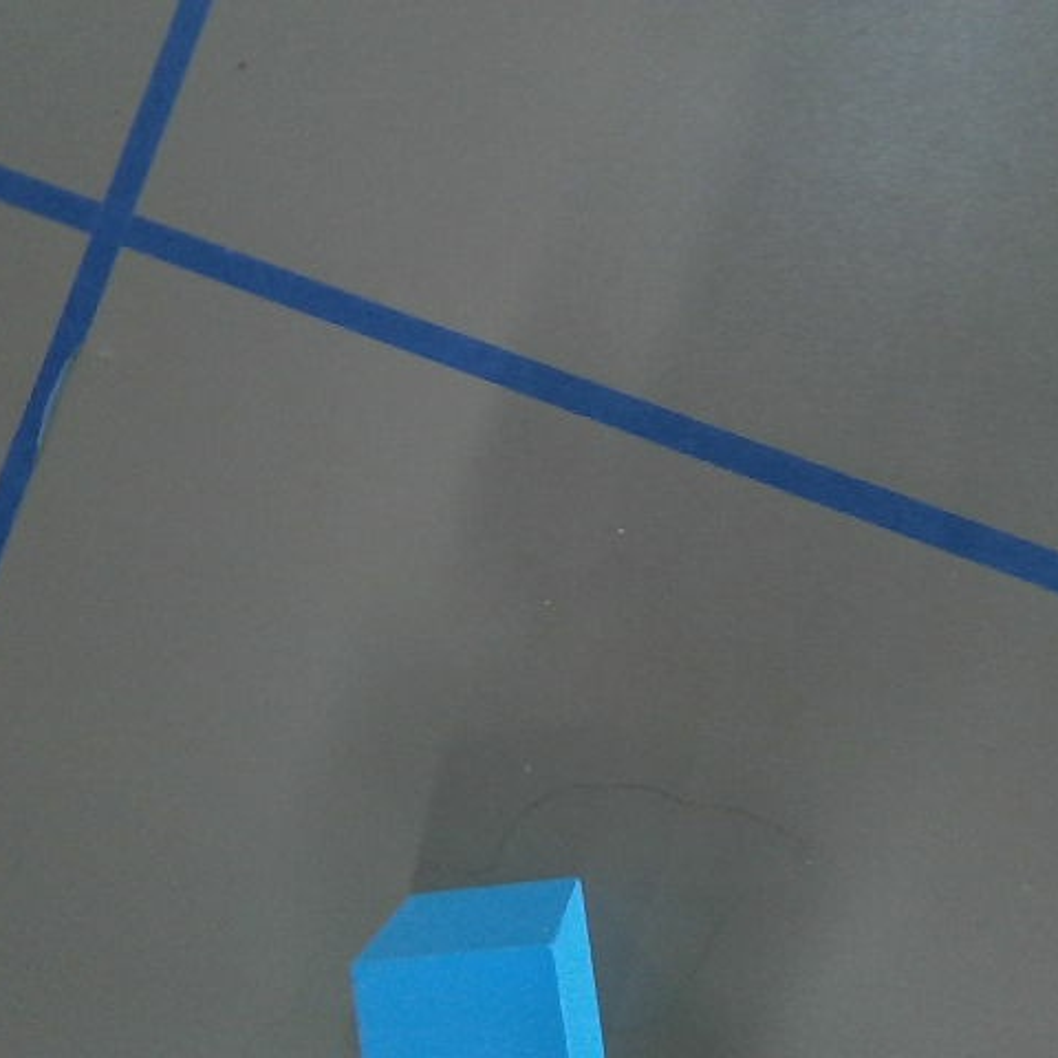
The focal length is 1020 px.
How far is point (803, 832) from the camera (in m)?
0.261
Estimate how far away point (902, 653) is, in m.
0.258
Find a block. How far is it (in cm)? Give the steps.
Position in the image: (477, 970)
Opposite edges: (356, 991), (591, 967)
Span in pixels = sqrt((591 - 356)^2 + (991 - 967)^2) = 236 px
True span ≈ 5.4 cm
Depth = focal length * true span / span in pixels = 1020 * 5.4 / 236 = 23.3 cm
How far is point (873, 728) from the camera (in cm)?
25.9
